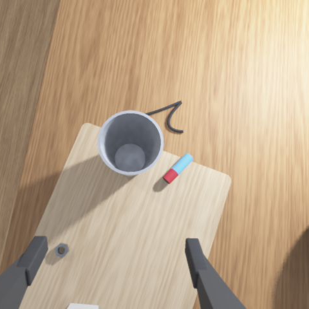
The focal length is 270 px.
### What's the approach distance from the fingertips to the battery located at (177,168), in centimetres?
around 24.2 cm

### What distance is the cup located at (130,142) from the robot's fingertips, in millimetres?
around 264 mm

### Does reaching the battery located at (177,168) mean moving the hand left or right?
right

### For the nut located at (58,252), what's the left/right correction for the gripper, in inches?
left 3.8 in

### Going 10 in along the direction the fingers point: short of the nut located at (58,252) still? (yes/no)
no

